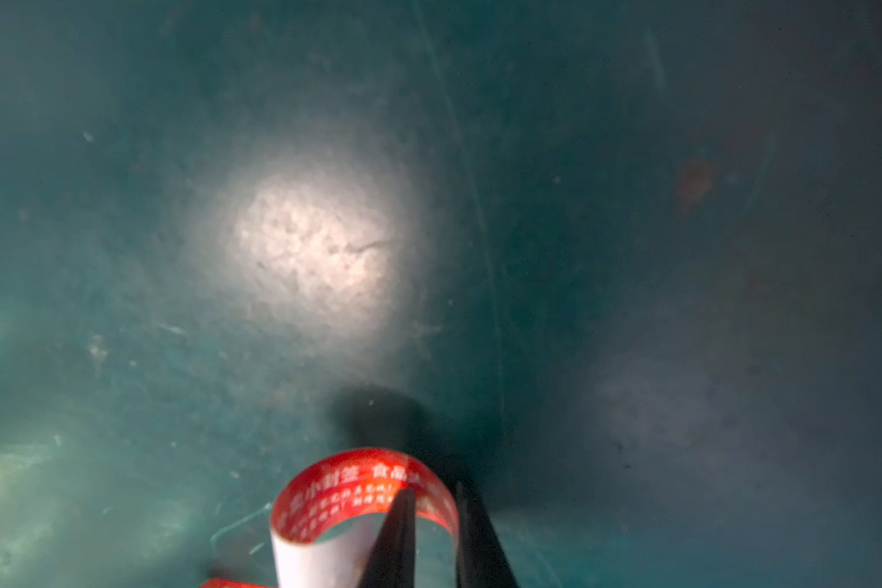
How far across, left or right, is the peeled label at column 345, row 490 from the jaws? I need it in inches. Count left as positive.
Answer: 0.7
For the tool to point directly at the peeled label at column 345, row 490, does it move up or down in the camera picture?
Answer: up
